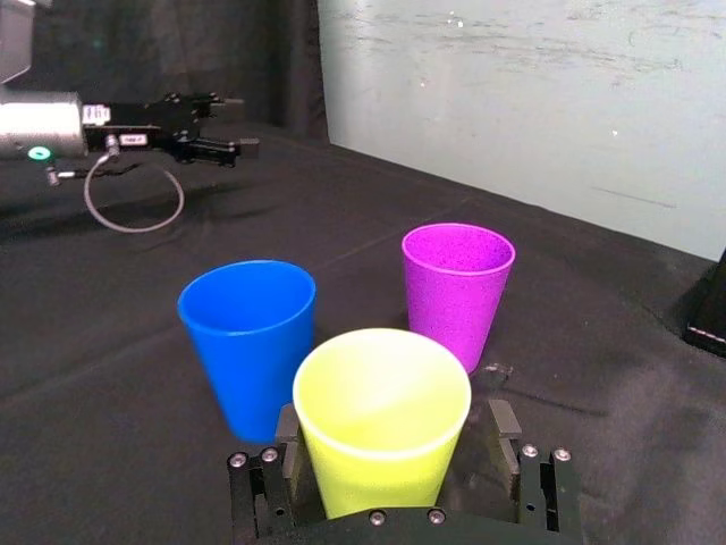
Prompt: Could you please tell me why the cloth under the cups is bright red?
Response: The cloth under the cups is actually black or dark grey, not bright red.

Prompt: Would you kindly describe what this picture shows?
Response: Three colorful cups stand on a dark cloth in front of a robot gripper, with another robotic arm in the background.

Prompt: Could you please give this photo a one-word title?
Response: Cups

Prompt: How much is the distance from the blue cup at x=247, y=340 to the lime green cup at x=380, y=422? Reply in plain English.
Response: 0.067 m or so.

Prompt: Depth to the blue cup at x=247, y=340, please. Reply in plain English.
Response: It's roughly 0.185 m from the lens.

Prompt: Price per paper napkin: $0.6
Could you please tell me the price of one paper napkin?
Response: One paper napkin costs $0.6.

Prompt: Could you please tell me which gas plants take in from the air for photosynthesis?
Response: Carbon dioxide

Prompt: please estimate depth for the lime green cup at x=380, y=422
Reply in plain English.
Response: It's about 0.193 m away.

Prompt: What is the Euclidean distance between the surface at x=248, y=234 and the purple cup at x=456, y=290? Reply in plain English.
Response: Just about 0.284 m.

